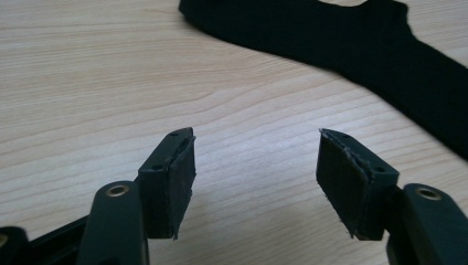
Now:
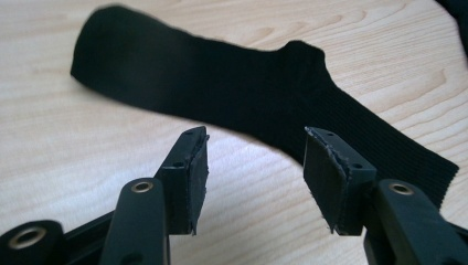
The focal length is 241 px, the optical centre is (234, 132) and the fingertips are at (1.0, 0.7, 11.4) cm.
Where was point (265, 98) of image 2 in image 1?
[349, 44]
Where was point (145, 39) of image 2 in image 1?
out of view
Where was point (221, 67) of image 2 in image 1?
[305, 17]
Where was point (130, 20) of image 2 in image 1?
out of view
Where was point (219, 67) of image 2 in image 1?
[303, 17]
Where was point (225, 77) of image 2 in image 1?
[310, 25]
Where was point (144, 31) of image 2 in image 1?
out of view
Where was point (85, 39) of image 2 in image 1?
out of view
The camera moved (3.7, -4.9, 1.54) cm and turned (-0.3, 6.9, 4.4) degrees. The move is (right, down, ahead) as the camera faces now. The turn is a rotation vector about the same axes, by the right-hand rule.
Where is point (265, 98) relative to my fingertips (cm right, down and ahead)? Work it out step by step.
In image 1: (349, 44)
Lens distortion: small
With the camera's turn undone = (349, 44) rotated by (0.3, -6.9, -4.4) degrees = (309, 40)
Parallax in y = 40 - 98 = -58 px
Pixels from centre = 40 - 132 = -92 px
Depth = (focal length · move down - pixels from centre · move ahead) / parallax = (241 · (-4.9) - (-92) · 1.54) / (-58) = (-1180.9 - (-141.68)) / (-58) = -1039.22 / (-58) = 17.9 cm
Right of the camera = (x - centre x) · depth / focal length = (265 - 234) · 17.9 / 241 = 2.3 cm
Down from the camera = (y - centre y) · depth / focal length = (98 - 132) · 17.9 / 241 = -2.5 cm
From the fingertips = (right, down, depth) - fingertips = (2.3, -2.5, 17.9) - (1.0, 0.7, 11.4) = (1.3, -3.2, 6.5) cm
Between the fingers? no
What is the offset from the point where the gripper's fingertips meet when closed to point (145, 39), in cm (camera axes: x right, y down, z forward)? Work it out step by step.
In image 1: out of view, so can't triangulate
Depth ≈ 18.4 cm
Right of the camera = (x - centre x) · depth / focal length = (145 - 234) · 18.4 / 241 = -6.8 cm
Down from the camera = (y - centre y) · depth / focal length = (39 - 132) · 18.4 / 241 = -7.1 cm
From the fingertips = (right, down, depth) - fingertips = (-6.8, -7.1, 18.4) - (1.0, 0.7, 11.4) = (-7.8, -7.8, 7.0) cm
Between the fingers? no
